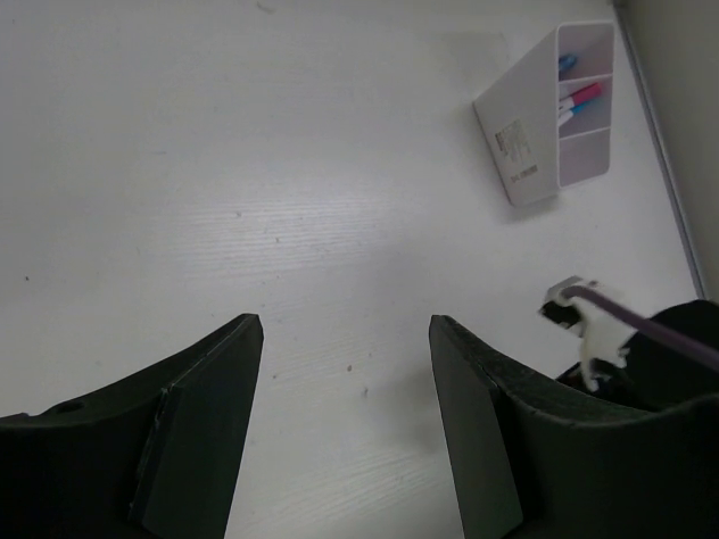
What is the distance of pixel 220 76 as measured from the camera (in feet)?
1.36

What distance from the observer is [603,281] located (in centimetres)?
57.4

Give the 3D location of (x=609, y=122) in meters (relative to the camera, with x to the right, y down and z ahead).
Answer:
(0.277, -0.164, 0.491)

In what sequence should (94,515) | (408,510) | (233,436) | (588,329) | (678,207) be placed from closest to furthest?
(94,515)
(233,436)
(588,329)
(408,510)
(678,207)

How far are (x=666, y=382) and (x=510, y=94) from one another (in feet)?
1.21

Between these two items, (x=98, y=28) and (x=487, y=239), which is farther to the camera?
(x=487, y=239)

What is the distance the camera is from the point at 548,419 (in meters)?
0.06

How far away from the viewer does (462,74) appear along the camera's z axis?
0.54 m

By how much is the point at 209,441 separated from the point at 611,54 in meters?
0.55

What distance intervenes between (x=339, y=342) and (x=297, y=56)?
29.1cm

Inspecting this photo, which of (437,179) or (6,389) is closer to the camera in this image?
(6,389)

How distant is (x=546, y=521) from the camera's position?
6.2cm

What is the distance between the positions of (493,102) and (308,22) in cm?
22.3

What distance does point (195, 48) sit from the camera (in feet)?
1.35

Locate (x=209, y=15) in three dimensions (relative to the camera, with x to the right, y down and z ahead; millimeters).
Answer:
(-143, -242, 424)

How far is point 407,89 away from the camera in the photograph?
0.50m

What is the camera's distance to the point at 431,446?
42.9cm

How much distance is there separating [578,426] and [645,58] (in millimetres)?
903

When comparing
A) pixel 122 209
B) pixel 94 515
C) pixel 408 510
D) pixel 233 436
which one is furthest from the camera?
pixel 408 510

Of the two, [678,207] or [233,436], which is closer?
[233,436]

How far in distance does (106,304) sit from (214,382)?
29.0 centimetres

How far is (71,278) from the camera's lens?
1.102 ft

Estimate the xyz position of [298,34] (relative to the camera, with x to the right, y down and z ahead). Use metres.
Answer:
(-0.063, -0.242, 0.460)
